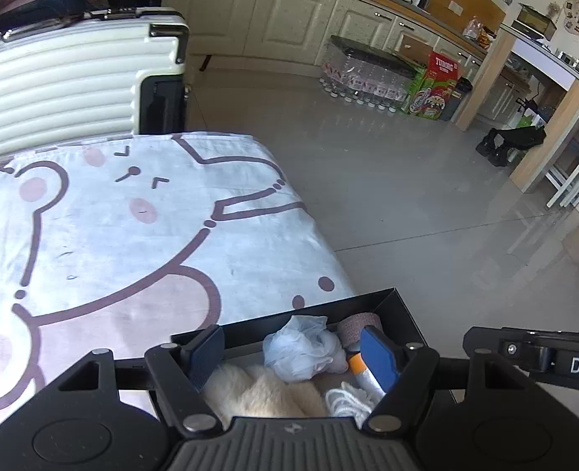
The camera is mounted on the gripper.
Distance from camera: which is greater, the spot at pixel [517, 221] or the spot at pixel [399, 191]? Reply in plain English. Ranking the spot at pixel [517, 221] and the spot at pixel [399, 191] by depth, the farther comes out as the spot at pixel [517, 221].
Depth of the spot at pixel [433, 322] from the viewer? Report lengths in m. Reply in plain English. Relative to the camera, the spot at pixel [433, 322] sits at a depth of 0.576 m.
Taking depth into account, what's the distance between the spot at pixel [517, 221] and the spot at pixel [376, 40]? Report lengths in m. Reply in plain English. The straight-line distance between the spot at pixel [517, 221] and the spot at pixel [376, 40] is 1.072 m.
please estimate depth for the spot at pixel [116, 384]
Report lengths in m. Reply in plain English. The range from the camera to the spot at pixel [116, 384] is 0.073 m.
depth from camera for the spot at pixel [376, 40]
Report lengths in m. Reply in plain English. The image puts the spot at pixel [376, 40] at a depth of 1.306 m.
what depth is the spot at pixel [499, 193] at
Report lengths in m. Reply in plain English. The camera is separated from the spot at pixel [499, 193] by 1.158 m.
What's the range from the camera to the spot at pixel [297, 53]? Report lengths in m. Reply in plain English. The spot at pixel [297, 53] lies at roughly 1.247 m from the camera.
